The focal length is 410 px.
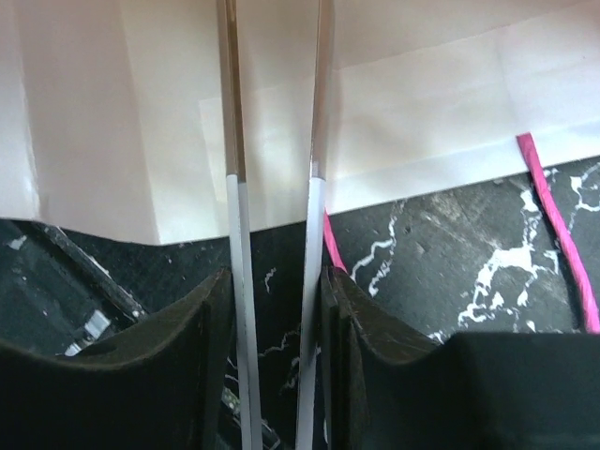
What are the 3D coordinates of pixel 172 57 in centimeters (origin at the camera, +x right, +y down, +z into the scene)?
(-5.2, -6.8, 16.5)

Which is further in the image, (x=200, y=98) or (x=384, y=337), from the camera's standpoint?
(x=200, y=98)

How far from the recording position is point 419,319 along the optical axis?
14.8 cm

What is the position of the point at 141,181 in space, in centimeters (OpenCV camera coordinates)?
(-6.4, -1.8, 16.5)

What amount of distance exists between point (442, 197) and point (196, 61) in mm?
110

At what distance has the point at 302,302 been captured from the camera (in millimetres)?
155

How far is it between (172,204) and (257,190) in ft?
0.117

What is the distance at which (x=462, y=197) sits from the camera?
0.148m

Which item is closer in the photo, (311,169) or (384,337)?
(384,337)

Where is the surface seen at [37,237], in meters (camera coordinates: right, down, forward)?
(-0.116, 0.006, 0.179)

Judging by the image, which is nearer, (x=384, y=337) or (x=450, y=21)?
(x=384, y=337)

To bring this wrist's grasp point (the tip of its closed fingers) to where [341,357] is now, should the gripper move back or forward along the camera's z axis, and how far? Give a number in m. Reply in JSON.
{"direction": "back", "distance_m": 0.052}

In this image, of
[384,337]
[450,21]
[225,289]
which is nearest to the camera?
[384,337]

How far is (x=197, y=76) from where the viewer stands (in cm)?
16.4

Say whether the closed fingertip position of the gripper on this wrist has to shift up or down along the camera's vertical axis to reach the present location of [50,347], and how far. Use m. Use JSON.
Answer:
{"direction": "down", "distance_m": 0.035}

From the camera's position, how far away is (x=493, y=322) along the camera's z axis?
14.4 cm

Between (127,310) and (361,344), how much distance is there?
128 mm

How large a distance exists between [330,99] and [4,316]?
170 millimetres

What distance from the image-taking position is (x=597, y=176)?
14.1cm

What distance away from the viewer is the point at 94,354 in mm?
68

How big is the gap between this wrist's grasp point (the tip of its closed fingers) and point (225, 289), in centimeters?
2.5

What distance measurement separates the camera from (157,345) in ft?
0.245

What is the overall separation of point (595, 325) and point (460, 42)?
0.110 meters

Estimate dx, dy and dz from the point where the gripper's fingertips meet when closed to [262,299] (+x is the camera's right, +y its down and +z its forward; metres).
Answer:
(-0.006, 0.010, 0.008)

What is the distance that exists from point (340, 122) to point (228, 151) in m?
0.045

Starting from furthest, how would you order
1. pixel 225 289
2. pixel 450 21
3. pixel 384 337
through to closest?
pixel 450 21 > pixel 225 289 > pixel 384 337

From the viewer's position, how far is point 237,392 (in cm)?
15.8
